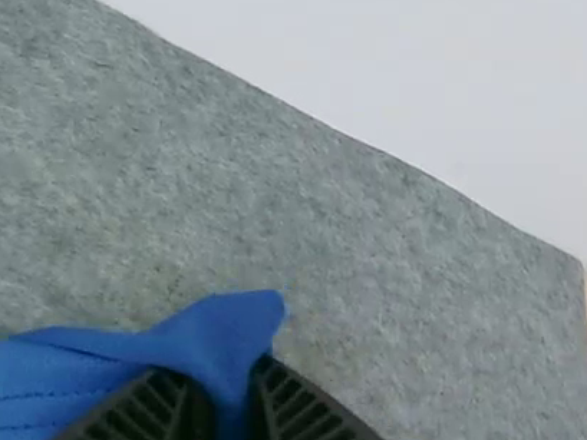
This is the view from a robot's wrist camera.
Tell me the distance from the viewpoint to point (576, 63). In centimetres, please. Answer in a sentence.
The distance between the lens and point (576, 63) is 37.4cm.
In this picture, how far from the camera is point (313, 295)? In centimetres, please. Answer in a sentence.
The depth of point (313, 295) is 36.7cm.
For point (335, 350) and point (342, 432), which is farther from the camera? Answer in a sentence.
Of point (335, 350) and point (342, 432), the more remote from the camera is point (335, 350).
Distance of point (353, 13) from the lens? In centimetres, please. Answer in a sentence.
In this image, the depth of point (353, 13) is roughly 36.2cm.
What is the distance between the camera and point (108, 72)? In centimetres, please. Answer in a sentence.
The distance between the lens and point (108, 72) is 35.2cm.
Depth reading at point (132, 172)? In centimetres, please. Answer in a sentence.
The z-distance from the camera to point (132, 172) is 33.4cm.
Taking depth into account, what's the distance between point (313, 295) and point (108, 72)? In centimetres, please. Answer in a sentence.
The distance separating point (313, 295) and point (108, 72) is roughly 16.7cm.
